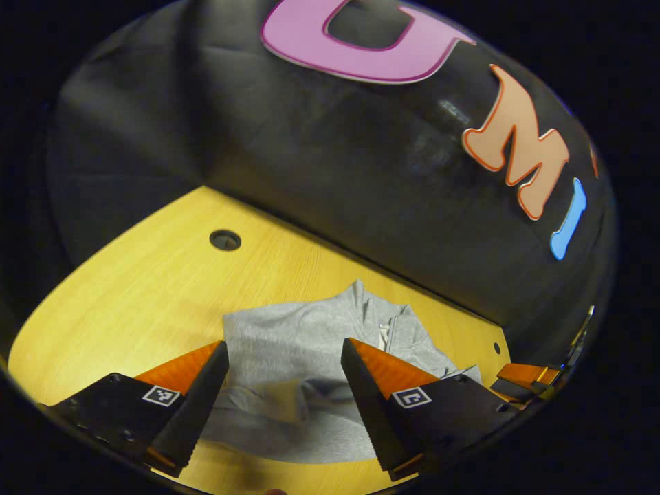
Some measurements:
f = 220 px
### Tell me the distance between the camera and the yellow wooden desk near (x=152, y=295).
[A] 14.1 inches [B] 7.7 inches [C] 4.2 inches [D] 25.9 inches
B

### depth from camera for the zip collar near (x=386, y=328)
[A] 12.9 inches [B] 43.3 inches [C] 23.6 inches
A

### Work out how far the point at (x=403, y=336) is from the camera's viewpoint.
[A] 12.6 inches [B] 20.2 inches
A

